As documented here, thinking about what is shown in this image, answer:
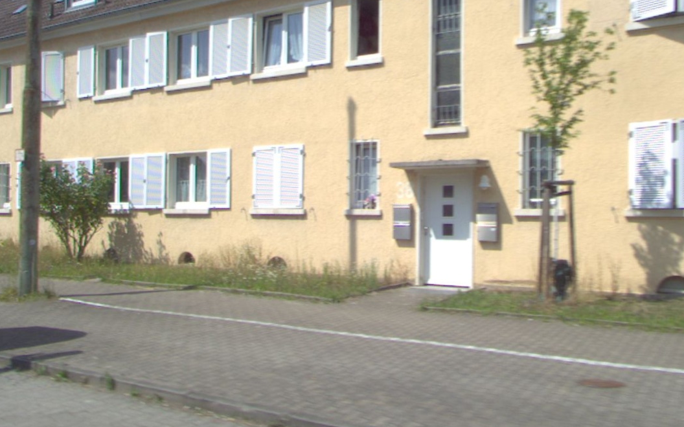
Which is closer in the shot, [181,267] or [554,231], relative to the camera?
[554,231]

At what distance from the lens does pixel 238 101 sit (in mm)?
14544

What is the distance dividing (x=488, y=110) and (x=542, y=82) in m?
1.04

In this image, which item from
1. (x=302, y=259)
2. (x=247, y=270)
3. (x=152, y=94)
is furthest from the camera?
(x=152, y=94)

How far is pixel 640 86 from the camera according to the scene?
398 inches

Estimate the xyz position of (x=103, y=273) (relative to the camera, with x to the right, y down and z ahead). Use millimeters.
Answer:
(-4926, 1202, 13233)

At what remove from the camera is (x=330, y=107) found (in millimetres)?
13214

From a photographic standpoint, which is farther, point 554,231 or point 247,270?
point 247,270

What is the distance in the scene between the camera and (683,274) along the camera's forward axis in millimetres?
9774

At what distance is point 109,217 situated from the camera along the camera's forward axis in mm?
16779

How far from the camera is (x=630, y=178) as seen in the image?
33.4 feet

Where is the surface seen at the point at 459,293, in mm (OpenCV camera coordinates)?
(1903, 1247, 10272)

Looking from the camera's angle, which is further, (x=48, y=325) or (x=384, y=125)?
(x=384, y=125)

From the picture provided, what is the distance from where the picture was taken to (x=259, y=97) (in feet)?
46.6

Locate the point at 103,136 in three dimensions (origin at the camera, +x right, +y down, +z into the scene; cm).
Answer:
(-629, -196, 1694)

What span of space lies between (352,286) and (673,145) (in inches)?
218

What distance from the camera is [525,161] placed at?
1115 cm

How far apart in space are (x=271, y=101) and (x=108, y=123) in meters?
5.38

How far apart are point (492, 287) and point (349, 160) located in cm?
382

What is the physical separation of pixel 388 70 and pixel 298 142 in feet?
8.21

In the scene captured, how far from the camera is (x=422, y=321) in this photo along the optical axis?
323 inches

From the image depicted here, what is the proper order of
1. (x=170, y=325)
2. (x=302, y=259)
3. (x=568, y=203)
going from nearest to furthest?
(x=170, y=325)
(x=568, y=203)
(x=302, y=259)

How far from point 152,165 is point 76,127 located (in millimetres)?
3233
